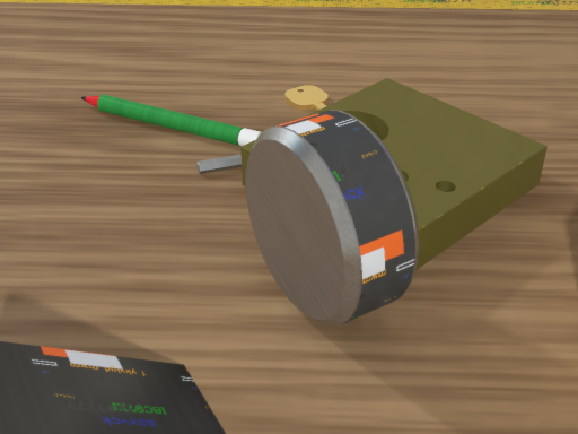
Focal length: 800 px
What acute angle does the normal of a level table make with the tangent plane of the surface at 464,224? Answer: approx. 0 deg
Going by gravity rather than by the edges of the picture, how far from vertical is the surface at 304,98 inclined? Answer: approx. 89 deg
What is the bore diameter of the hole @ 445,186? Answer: approx. 0.4 in
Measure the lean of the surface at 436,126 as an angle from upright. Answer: approx. 90 deg
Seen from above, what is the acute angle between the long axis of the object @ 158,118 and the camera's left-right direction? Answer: approx. 25 deg
